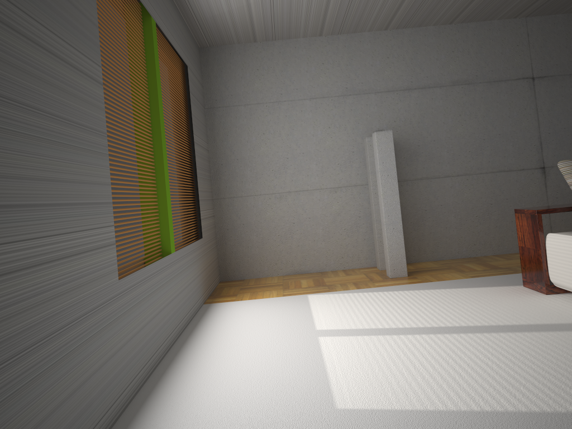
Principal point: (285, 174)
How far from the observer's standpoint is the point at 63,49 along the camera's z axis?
2.23 m

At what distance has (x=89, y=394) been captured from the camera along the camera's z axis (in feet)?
7.10

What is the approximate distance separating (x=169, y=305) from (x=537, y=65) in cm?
575

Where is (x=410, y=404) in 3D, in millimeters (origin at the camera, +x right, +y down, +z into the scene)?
(586, 1081, 2328)

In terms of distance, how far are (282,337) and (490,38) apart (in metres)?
5.13

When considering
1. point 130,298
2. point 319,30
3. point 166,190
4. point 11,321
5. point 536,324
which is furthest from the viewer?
point 319,30

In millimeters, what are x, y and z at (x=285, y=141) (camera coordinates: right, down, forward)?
(-11, -454, 6601)

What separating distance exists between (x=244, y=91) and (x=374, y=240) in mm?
2613

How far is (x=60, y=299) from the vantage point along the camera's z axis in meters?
1.98

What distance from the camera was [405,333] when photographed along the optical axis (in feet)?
11.3

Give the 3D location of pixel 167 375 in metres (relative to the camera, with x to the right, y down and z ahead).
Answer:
(-0.74, 1.24, 3.06)

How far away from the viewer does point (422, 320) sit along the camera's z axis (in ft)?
12.2

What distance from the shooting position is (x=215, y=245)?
642cm

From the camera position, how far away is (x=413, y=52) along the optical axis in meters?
6.67

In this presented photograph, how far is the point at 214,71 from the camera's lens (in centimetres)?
664

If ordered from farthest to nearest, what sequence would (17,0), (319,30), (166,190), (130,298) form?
(319,30) > (166,190) > (130,298) > (17,0)

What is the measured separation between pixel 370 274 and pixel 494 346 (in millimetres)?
2964

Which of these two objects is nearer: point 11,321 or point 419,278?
point 11,321

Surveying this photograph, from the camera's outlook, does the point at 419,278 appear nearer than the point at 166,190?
No

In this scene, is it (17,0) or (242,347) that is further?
(242,347)

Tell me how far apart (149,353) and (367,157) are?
12.9ft

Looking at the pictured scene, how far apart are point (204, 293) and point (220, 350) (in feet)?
6.04

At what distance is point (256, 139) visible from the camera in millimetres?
6601
